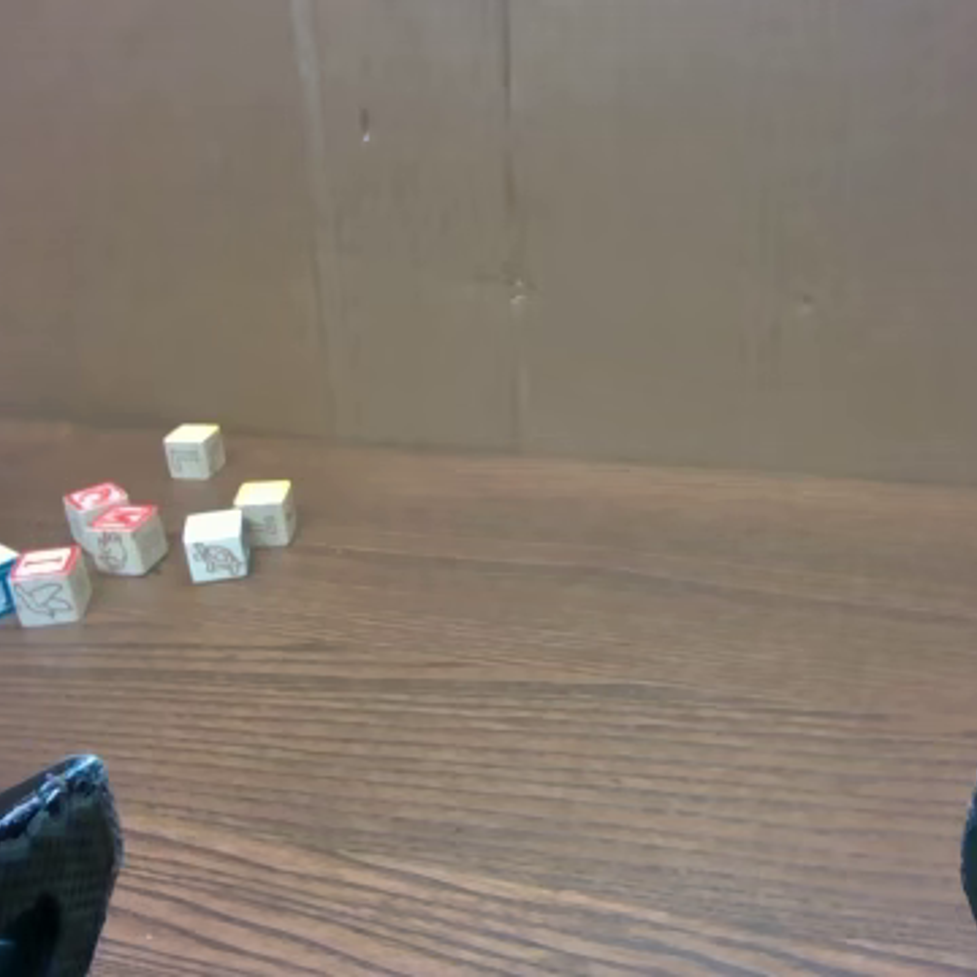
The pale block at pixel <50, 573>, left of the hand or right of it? Left.
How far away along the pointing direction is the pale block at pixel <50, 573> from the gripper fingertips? 319 mm in the pointing direction.
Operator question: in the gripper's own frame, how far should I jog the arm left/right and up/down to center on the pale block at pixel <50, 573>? Move the gripper 253 mm to the left and 159 mm down.
